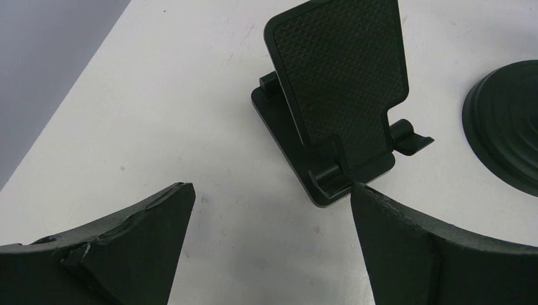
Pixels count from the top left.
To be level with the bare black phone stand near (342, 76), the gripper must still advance 4.3 centimeters.
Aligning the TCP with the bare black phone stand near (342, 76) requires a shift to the right.
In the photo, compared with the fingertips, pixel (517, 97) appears higher.
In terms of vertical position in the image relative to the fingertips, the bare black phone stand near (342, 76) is further up.
